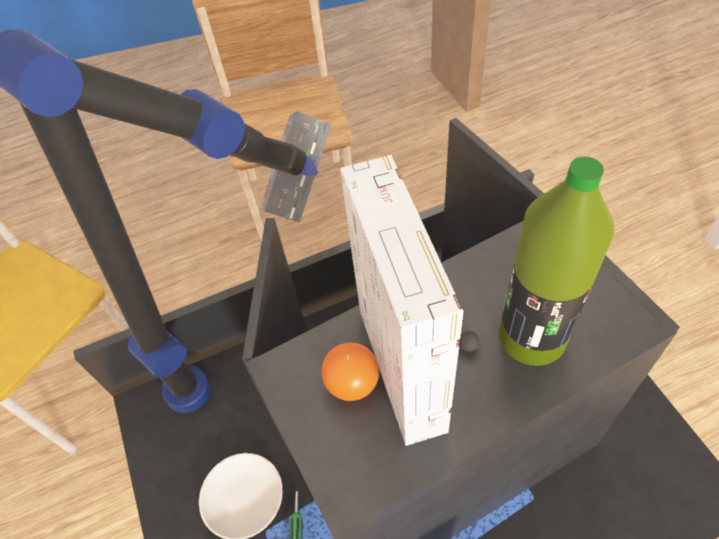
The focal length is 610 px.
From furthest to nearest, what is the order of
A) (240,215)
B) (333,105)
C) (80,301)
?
(240,215) > (333,105) > (80,301)

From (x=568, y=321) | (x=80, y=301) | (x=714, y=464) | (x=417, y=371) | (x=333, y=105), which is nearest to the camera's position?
(x=417, y=371)

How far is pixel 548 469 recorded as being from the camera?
3.482 ft

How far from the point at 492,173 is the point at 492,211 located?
0.281 ft

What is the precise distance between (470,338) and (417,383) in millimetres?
204

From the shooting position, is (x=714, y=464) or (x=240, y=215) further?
(x=240, y=215)

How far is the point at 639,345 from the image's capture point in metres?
0.783

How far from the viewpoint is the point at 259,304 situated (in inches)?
33.97

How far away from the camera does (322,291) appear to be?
134.5 centimetres

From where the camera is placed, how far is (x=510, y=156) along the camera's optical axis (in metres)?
2.657

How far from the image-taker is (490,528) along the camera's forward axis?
1.070m

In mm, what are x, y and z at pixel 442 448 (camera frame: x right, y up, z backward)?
(99, -215, -724)

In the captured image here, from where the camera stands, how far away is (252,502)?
1.123m

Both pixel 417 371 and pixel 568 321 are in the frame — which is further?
pixel 568 321

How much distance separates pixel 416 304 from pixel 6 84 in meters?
0.511

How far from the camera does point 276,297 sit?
0.966 meters

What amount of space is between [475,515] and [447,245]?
0.557 meters

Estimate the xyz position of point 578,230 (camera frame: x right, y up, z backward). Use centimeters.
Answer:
(20.8, 3.7, -57.5)

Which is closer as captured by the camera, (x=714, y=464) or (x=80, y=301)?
(x=714, y=464)

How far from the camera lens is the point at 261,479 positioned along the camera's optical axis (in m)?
1.145

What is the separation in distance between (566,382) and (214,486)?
0.703 m

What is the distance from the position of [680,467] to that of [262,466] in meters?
0.771

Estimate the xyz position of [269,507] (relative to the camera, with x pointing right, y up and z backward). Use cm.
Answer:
(-16.6, -43.6, -111.1)
